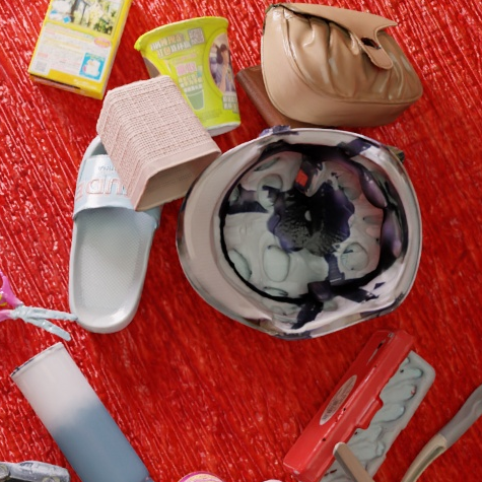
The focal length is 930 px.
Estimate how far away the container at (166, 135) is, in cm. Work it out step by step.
Edges: (127, 84), (182, 198)
Physical size ≈ 13.6 cm
Size in the image = √((182 - 127)² + (198 - 84)²) = 127 px
Distance from the camera = focal length · physical size / size in the image = 930 · 13.6 / 127 = 99.6 cm
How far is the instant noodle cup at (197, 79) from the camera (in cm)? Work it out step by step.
Edges: (196, 17), (212, 135)
Physical size ≈ 13.7 cm
Size in the image = √((212 - 196)² + (135 - 17)²) = 119 px
Distance from the camera = focal length · physical size / size in the image = 930 · 13.7 / 119 = 107.1 cm
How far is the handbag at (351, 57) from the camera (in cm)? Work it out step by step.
Edges: (261, 74), (418, 75)
Physical size ≈ 18.2 cm
Size in the image = √((418 - 261)² + (75 - 74)²) = 157 px
Distance from the camera = focal length · physical size / size in the image = 930 · 18.2 / 157 = 107.8 cm
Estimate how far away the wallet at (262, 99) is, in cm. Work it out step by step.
Edges: (244, 68), (313, 127)
Physical size ≈ 10.6 cm
Size in the image = √((313 - 244)² + (127 - 68)²) = 91 px
Distance from the camera = focal length · physical size / size in the image = 930 · 10.6 / 91 = 108.3 cm
